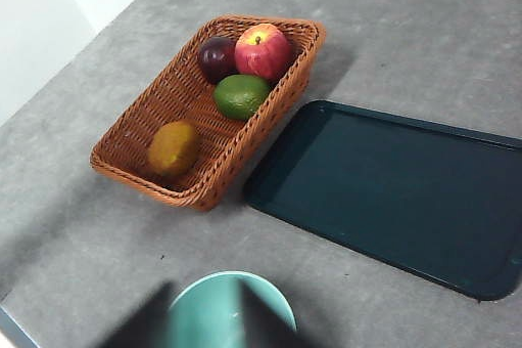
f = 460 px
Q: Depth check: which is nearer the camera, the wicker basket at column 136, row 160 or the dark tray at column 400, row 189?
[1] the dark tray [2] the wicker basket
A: 1
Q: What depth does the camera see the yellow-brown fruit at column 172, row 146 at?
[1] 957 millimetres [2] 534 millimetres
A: 2
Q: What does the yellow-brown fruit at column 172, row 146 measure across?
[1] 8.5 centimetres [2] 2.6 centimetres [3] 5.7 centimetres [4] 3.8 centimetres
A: 3
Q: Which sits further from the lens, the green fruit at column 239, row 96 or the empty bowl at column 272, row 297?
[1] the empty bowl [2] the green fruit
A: 2
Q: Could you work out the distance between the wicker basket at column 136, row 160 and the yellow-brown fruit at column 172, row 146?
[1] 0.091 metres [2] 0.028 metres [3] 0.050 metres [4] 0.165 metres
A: 1
